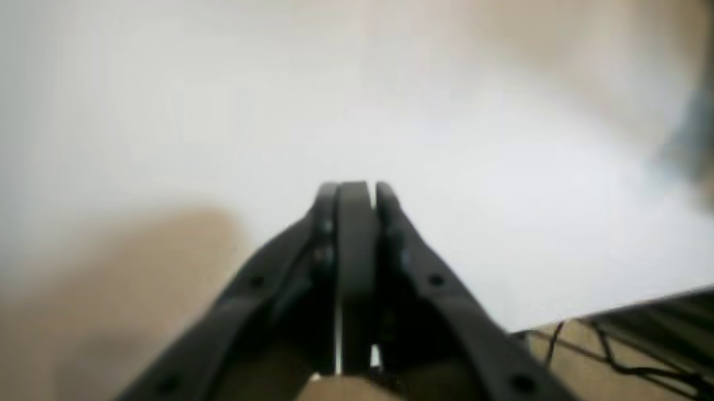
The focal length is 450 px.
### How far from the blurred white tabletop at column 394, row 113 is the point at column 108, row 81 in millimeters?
90 mm

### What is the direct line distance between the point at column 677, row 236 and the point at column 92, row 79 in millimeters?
214 mm

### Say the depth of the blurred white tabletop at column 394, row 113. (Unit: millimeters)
154 mm

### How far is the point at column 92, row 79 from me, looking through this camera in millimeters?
141 mm

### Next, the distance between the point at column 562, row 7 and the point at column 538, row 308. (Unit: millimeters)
106 mm

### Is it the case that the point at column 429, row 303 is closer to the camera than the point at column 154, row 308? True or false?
true

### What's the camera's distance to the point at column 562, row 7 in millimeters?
160 mm

